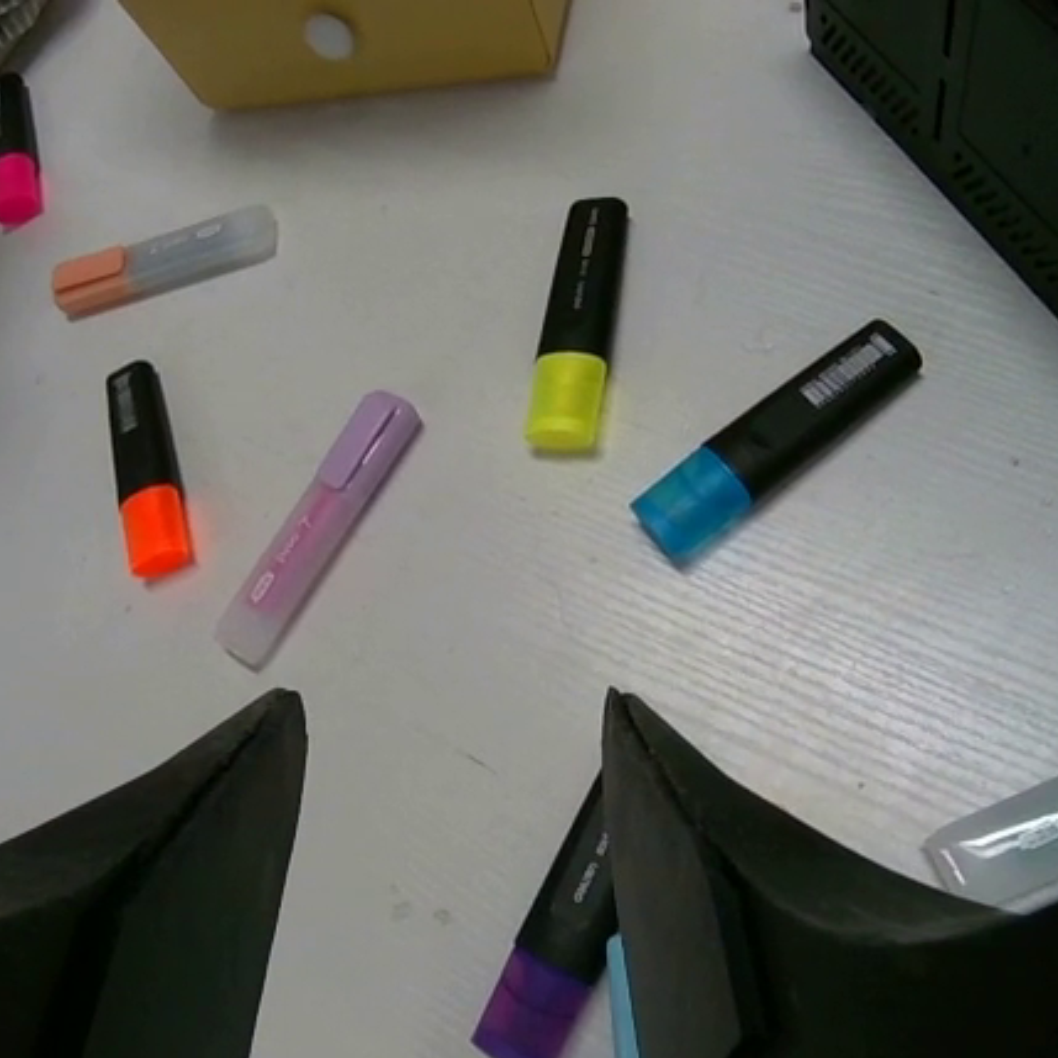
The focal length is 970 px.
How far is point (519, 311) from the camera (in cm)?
38.6
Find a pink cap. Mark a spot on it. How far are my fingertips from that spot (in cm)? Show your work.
Where the fingertips would meet: pixel (452, 713), depth ≈ 14.9 cm
Pink cap: pixel (13, 173), depth ≈ 50.5 cm
Forward = object depth − fingertip depth = 50.5 − 14.9 = 35.6 cm
Right of the fingertips ≈ -24.7 cm
Down from the fingertips ≈ -24.5 cm
Straight-line distance = √(forward² + right² + down²) = √(35.6² + (-24.7)² + (-24.5)²) = 49.8 cm
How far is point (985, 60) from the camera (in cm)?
27.4
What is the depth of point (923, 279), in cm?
33.4
